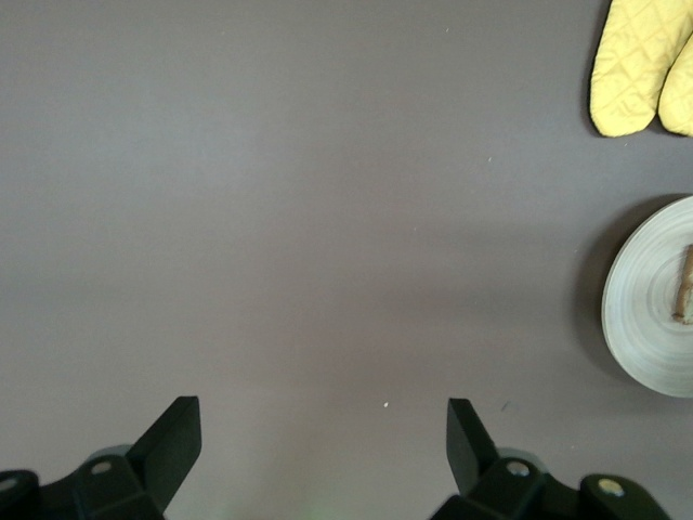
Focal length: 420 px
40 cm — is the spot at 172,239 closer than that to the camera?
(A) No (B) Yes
(A) No
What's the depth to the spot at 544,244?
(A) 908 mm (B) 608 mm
(B) 608 mm
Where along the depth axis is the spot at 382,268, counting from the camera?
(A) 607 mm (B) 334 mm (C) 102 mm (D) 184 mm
(A) 607 mm
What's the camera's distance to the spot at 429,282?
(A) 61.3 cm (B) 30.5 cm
(A) 61.3 cm
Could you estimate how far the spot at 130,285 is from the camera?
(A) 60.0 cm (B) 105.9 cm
(A) 60.0 cm
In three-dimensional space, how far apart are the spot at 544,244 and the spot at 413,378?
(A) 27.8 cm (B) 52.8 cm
(A) 27.8 cm
